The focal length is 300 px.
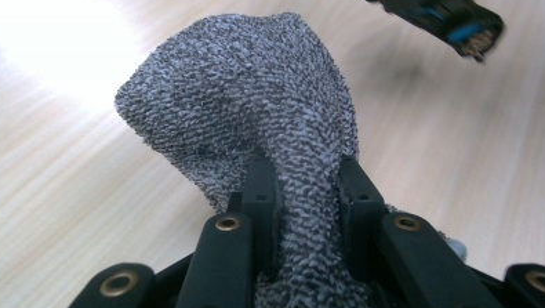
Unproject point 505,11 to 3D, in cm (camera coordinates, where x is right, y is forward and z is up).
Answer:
(24.5, 31.5, 15.0)

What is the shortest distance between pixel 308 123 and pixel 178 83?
4.2 cm

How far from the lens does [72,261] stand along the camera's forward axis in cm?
16.7

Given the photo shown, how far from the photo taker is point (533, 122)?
0.236 metres

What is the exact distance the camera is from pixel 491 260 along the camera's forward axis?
0.177 metres

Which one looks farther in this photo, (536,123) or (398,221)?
(536,123)

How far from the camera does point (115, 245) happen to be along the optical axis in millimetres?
173

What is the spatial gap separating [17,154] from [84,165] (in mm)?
48

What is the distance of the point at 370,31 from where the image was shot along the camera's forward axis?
288 mm

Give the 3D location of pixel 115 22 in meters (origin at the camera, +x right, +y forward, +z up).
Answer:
(-0.146, 0.278, 0.122)

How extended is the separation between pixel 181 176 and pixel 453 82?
0.773ft

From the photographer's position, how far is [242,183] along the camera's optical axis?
0.102 metres

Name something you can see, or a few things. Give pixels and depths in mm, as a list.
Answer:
- sock (242, 95): 92 mm

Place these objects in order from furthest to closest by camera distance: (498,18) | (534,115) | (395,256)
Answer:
(534,115), (498,18), (395,256)

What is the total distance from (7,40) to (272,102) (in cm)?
29.6

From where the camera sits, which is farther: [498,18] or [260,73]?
[498,18]

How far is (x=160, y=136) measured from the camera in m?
0.100

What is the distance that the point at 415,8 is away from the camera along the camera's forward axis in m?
0.164
